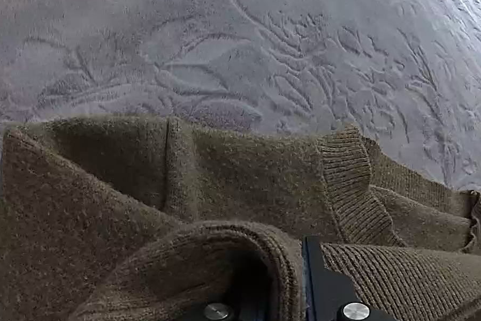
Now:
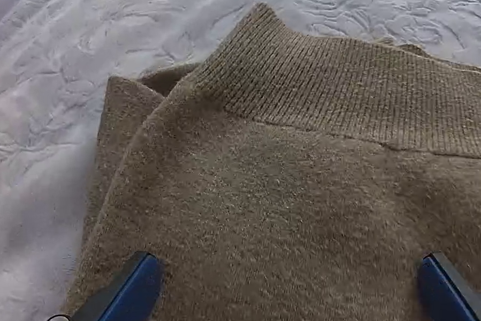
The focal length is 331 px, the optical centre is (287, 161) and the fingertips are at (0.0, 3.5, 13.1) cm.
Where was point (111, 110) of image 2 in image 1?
[11, 200]
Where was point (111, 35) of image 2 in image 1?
[9, 0]
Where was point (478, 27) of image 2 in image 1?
[425, 118]
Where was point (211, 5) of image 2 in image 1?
out of view
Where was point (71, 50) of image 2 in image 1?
out of view
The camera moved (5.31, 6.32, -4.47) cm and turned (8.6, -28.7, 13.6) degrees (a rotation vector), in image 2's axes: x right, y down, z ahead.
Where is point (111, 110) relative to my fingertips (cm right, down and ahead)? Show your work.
Same point in image 1: (11, 200)
Lens distortion: too large to triangulate
Estimated depth ≈ 14.1 cm
Right of the camera ≈ -8.4 cm
Down from the camera ≈ -2.5 cm
From the fingertips = (right, down, depth) − fingertips = (-8.4, -2.5, 14.1) − (0.0, 3.5, 13.1) = (-8.4, -6.0, 1.0) cm
Between the fingers? no
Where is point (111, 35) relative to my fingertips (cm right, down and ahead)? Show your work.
Same point in image 1: (9, 0)
Lens distortion: too large to triangulate
Estimated depth ≈ 20.9 cm
Right of the camera ≈ -13.1 cm
Down from the camera ≈ -9.4 cm
From the fingertips = (right, down, depth) − fingertips = (-13.1, -9.4, 20.9) − (0.0, 3.5, 13.1) = (-13.1, -12.9, 7.8) cm
Between the fingers? no
